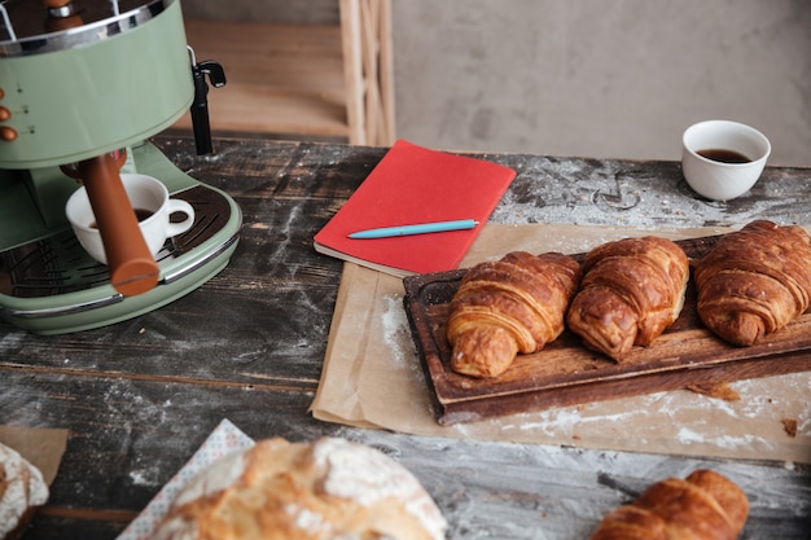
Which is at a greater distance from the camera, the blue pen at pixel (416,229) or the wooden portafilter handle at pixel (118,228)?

the blue pen

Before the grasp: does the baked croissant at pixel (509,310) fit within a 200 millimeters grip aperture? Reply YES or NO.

YES

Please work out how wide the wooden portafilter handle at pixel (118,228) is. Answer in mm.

29 millimeters

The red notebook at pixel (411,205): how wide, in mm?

135 millimeters

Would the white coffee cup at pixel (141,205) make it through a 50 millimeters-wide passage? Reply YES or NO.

NO

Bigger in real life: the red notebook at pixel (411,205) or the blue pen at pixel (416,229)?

the red notebook

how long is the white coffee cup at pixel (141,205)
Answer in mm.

111 millimeters

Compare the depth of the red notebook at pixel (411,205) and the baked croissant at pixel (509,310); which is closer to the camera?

the baked croissant

